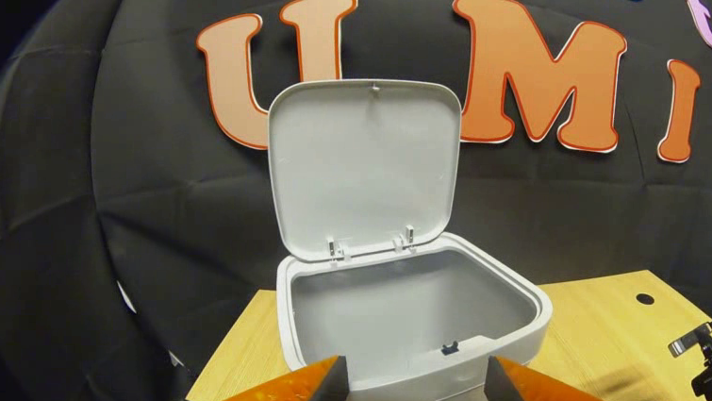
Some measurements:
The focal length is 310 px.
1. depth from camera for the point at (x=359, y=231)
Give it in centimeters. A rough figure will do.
About 34 cm.
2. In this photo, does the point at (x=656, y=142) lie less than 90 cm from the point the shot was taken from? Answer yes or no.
Yes.
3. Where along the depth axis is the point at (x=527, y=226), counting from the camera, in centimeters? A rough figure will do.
About 56 cm.
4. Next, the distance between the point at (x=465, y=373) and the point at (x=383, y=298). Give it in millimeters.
About 223 mm.
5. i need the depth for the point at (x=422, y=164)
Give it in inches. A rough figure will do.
About 13 in.
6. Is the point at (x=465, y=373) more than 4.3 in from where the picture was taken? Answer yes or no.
Yes.
